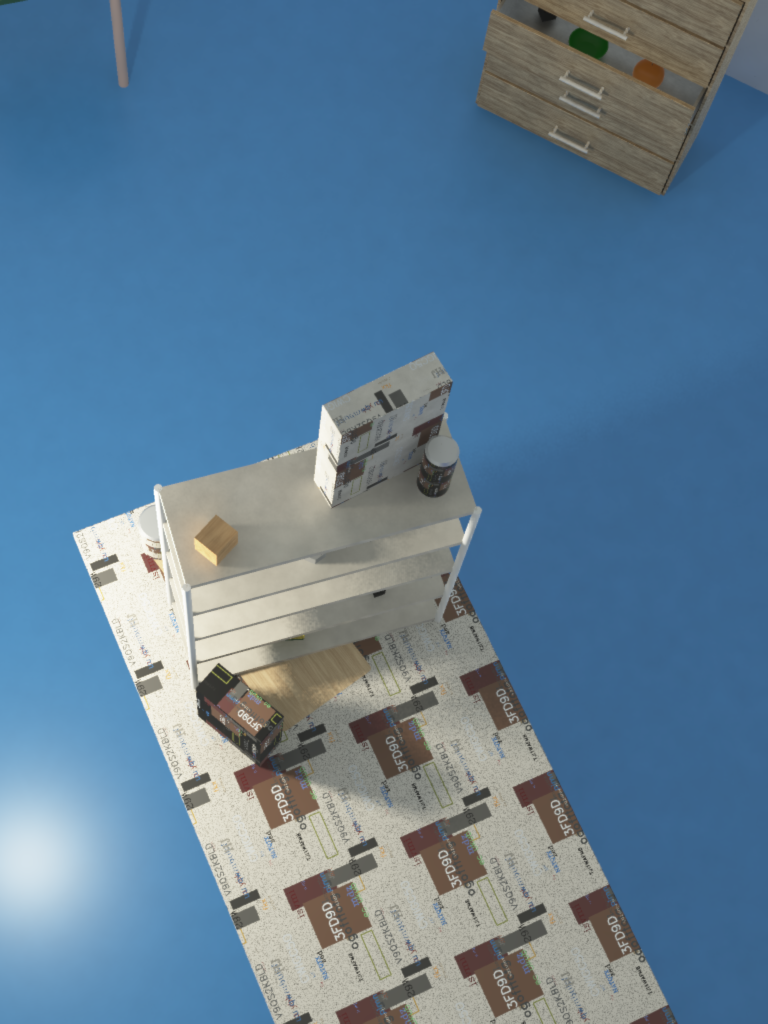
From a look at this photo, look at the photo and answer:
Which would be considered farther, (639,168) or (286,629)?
(639,168)

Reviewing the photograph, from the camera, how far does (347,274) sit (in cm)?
437.4

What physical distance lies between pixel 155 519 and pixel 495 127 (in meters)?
2.023

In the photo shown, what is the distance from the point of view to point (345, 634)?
10.163 feet

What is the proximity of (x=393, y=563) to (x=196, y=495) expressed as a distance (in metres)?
0.434

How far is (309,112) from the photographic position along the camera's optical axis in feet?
14.939

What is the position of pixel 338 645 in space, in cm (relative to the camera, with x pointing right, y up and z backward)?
(-8.6, -25.2, -309.4)

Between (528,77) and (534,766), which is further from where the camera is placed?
(528,77)

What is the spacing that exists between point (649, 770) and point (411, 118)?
1913mm

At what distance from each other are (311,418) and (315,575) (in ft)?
5.094

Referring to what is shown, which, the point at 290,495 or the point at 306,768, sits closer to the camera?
the point at 290,495

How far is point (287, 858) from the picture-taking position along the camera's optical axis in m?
2.947

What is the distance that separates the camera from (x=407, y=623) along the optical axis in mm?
3116

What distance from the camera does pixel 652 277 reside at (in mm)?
4449

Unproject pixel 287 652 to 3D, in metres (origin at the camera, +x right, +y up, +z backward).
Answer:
(-0.181, -0.263, -3.075)

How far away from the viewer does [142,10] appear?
4.633m

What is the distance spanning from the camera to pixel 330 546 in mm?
2572
